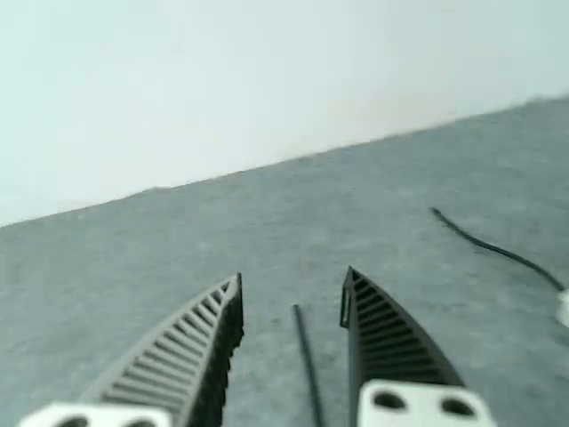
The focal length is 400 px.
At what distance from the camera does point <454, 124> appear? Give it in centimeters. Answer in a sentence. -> The z-distance from the camera to point <454, 124> is 50.3 centimeters.
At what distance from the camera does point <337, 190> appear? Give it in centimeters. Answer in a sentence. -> The z-distance from the camera to point <337, 190> is 43.7 centimeters.
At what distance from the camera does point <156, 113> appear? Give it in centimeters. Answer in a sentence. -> The z-distance from the camera to point <156, 113> is 42.6 centimeters.
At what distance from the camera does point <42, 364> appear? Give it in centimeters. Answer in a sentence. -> The z-distance from the camera to point <42, 364> is 32.2 centimeters.
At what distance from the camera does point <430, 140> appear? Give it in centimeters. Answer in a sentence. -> The z-distance from the camera to point <430, 140> is 48.5 centimeters.
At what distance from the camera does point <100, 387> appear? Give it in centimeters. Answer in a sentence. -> The z-distance from the camera to point <100, 387> is 7.9 centimeters.
